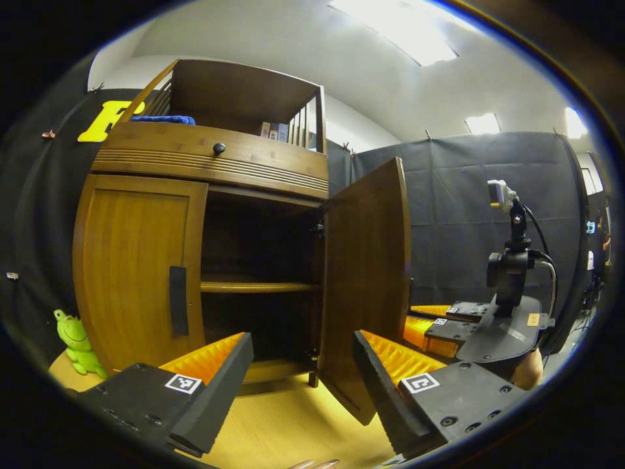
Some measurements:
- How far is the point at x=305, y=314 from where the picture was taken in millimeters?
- ~531 mm
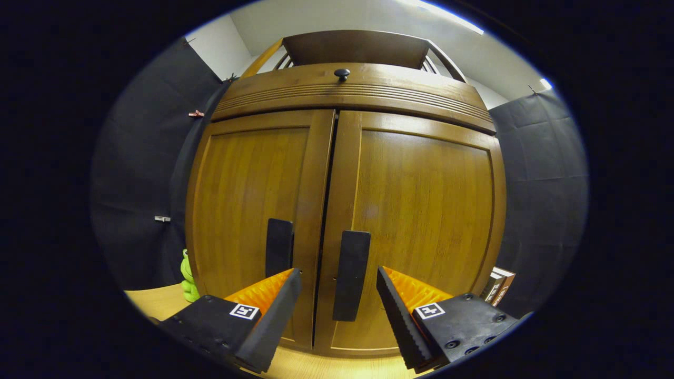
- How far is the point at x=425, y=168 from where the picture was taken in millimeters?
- ~195 mm
